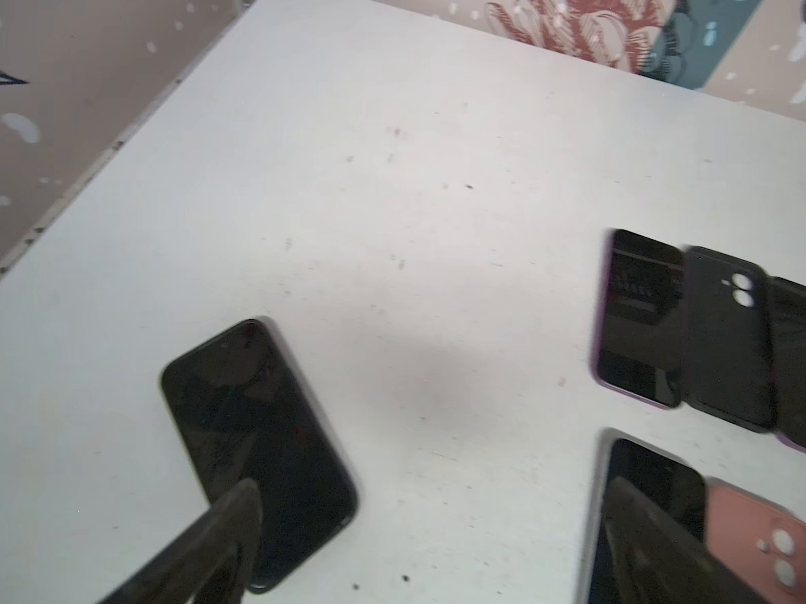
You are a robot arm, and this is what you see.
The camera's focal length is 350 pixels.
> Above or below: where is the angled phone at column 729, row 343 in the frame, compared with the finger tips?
In the frame, the angled phone at column 729, row 343 is above the finger tips.
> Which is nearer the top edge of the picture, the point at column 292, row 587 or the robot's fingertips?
The robot's fingertips are closer to the top edge than the point at column 292, row 587.
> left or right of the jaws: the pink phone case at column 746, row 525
Looks like right.
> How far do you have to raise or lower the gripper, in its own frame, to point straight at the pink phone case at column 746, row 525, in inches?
Shift 5.9 in down.
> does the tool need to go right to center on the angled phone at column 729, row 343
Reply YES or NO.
YES
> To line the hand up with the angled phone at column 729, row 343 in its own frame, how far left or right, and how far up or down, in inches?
Go 10.1 in right and 2.9 in down.
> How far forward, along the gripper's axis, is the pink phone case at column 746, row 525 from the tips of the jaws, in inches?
3.3 in forward.
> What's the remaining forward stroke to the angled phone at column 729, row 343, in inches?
About 7.1 in.
